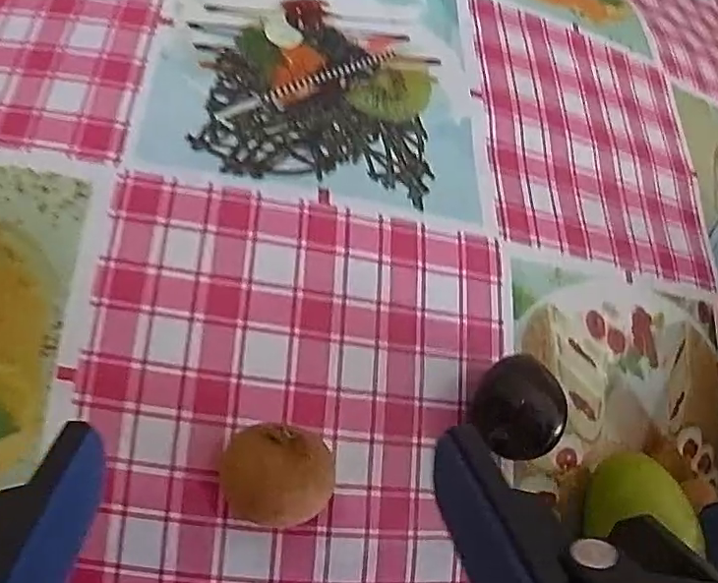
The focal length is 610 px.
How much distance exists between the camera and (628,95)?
265mm

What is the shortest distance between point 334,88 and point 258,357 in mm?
99

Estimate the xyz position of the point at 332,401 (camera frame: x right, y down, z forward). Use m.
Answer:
(-0.007, 0.030, 0.163)

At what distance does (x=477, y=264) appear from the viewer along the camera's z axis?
195 millimetres

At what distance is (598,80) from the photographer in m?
0.259

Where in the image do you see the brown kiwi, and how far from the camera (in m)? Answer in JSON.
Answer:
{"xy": [278, 476], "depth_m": 0.129}

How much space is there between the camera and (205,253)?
164mm

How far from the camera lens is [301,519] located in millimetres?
133

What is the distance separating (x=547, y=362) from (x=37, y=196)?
0.166 meters

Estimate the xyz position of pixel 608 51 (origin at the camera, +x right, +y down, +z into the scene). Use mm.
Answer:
(130, -118, 271)

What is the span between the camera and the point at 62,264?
14.8 cm

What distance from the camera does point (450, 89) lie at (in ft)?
0.724

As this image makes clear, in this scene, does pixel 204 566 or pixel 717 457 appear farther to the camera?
pixel 717 457

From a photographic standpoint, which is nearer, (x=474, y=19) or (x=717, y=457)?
(x=717, y=457)

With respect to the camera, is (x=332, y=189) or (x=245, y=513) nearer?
(x=245, y=513)

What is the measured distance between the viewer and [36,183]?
15.2 centimetres

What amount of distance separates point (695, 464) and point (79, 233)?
233 mm

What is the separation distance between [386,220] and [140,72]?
9.3 cm
